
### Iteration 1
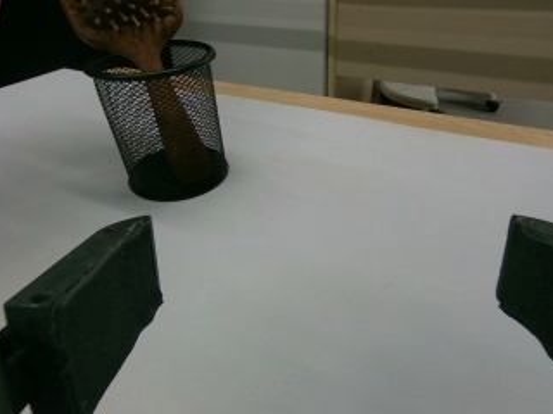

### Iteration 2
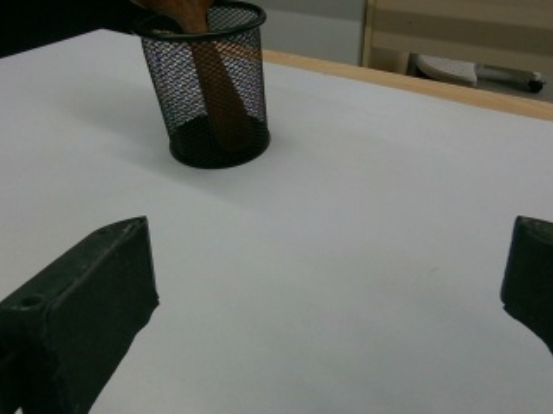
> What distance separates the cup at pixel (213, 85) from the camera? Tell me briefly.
Depth: 25.0cm.
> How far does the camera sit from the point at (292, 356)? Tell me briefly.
Depth: 16.8cm.
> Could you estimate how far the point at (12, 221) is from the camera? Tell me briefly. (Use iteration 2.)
The point at (12, 221) sits about 25.1cm away.
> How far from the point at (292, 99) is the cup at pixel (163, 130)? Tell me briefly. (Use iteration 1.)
Approximately 27.8cm.
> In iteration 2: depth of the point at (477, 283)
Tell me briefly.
It's about 19.3cm away.
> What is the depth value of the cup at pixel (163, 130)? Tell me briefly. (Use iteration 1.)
The depth is 26.2cm.
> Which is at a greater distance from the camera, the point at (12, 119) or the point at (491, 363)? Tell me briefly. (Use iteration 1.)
The point at (12, 119), I'd say.
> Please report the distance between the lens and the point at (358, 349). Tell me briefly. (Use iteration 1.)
Roughly 18.0cm from the viewpoint.
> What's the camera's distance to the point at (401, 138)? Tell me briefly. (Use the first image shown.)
35.9cm, roughly.
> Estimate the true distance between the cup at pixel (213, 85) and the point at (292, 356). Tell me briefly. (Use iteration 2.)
17.5cm or so.
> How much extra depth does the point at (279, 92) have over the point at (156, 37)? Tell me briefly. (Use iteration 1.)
24.9cm, approximately.
